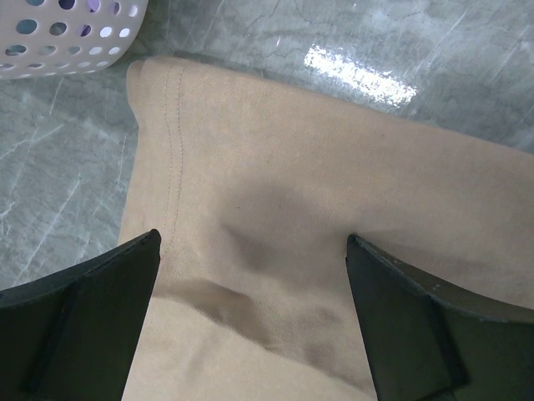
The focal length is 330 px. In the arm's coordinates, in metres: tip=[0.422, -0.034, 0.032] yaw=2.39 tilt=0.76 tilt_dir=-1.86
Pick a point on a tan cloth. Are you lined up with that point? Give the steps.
Tan cloth: at (259, 173)
Where the gripper would land if lowered vertically: (266, 232)
Gap right in the picture ≈ -0.003 m
Gap up in the picture ≈ 0.030 m
Picture right, in the arm's axes = (cos(yaw), sin(yaw)) = (cos(2.39), sin(2.39)) = (-0.731, 0.683)
Picture up, in the arm's axes = (-sin(yaw), cos(yaw)) = (-0.683, -0.731)
Move = gap right · picture right + gap up · picture up = -0.003 · (-0.731, 0.683) + 0.030 · (-0.683, -0.731) = (-0.018, -0.024) m
Target = tip + move = (0.422, -0.034) + (-0.018, -0.024) = (0.404, -0.058) m
Length of the move = √((-0.018)² + (-0.024)²) = 0.030 m
Lined up (within 0.02 m)? 0.030 ≥ 0.02, so no
